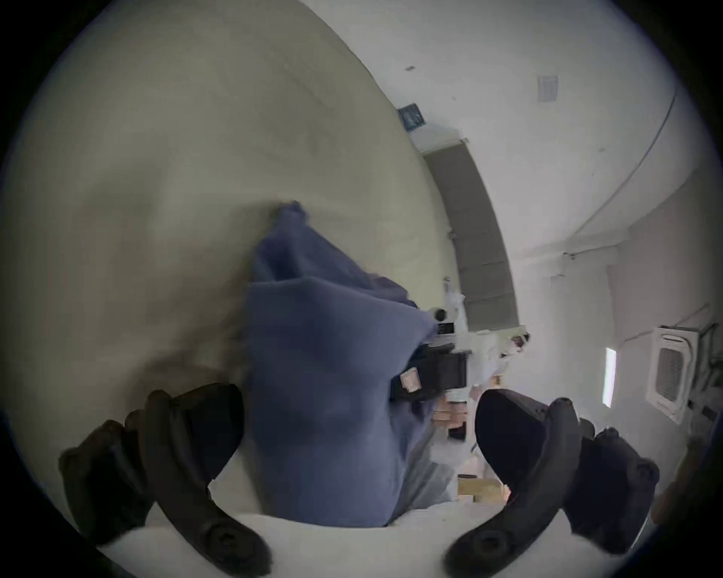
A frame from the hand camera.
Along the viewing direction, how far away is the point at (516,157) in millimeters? roughly 1175 millimetres
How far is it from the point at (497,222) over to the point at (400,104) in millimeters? roughly 803 millimetres
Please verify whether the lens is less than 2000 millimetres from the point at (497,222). yes
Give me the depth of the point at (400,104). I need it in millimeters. roughly 827 millimetres
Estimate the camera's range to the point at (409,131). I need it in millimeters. roughly 1025 millimetres
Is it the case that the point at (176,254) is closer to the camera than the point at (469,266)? yes
